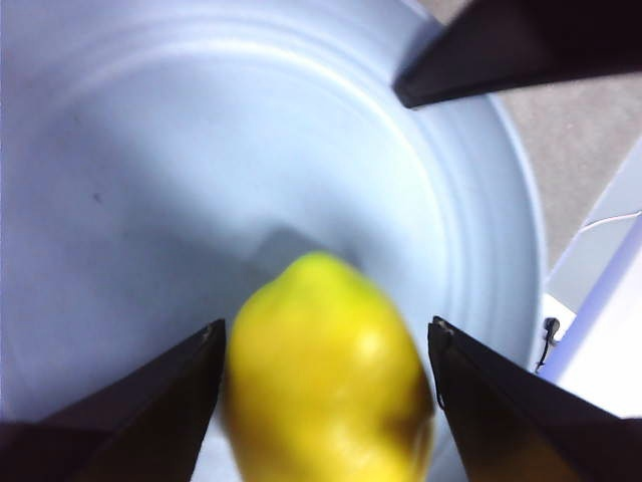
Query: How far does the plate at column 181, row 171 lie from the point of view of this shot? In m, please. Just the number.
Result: 0.174
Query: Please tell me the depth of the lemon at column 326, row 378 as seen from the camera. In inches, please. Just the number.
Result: 4.2
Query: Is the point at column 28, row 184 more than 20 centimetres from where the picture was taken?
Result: No
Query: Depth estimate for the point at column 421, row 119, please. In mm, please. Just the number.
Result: 188
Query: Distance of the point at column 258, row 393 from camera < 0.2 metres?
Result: Yes
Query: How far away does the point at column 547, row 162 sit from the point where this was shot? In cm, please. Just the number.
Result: 32.1
